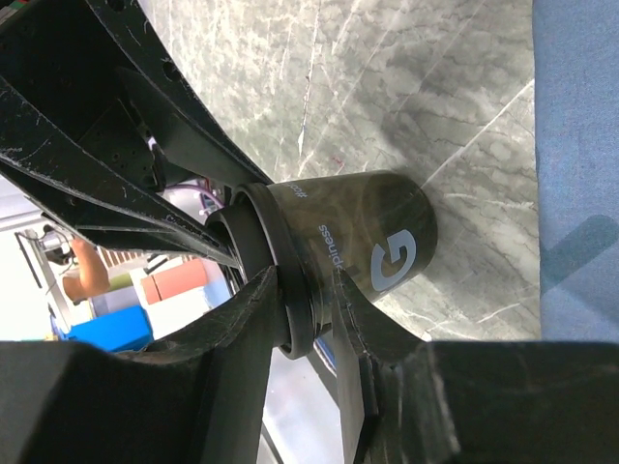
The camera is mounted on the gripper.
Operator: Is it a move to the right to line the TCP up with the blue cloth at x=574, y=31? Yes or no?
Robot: Yes.
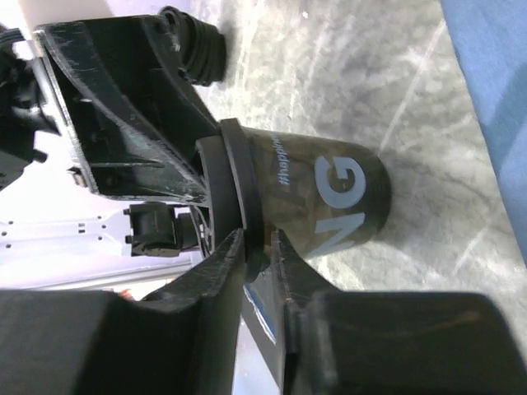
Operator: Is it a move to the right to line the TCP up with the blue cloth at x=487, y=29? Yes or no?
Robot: Yes.
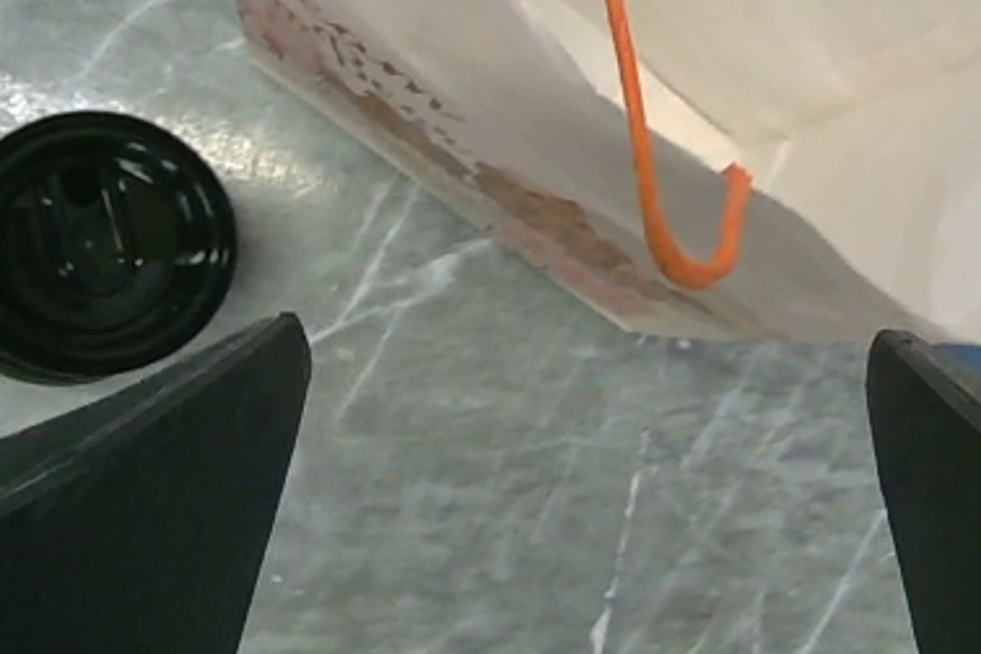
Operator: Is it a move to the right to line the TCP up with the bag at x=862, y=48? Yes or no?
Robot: Yes.
